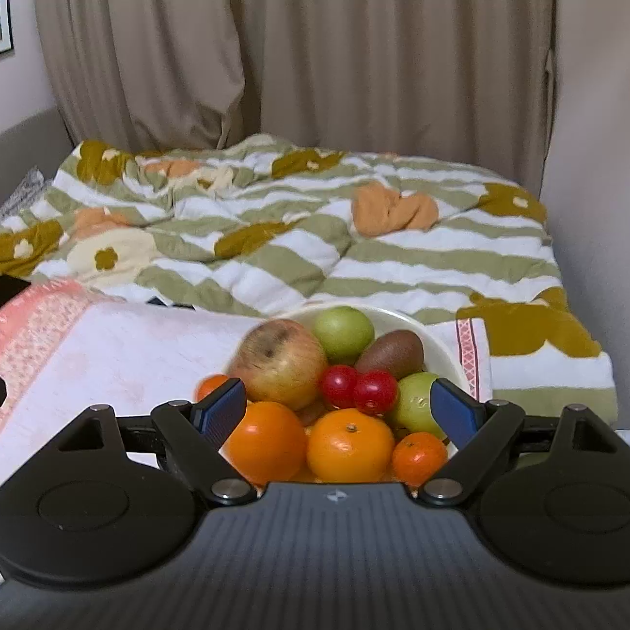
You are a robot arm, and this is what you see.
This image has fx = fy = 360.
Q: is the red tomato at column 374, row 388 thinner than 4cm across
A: Yes
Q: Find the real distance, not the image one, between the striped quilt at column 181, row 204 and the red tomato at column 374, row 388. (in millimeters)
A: 912mm
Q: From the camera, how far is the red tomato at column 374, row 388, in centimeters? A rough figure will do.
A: 23cm
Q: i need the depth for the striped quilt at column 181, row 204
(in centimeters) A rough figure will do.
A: 95cm
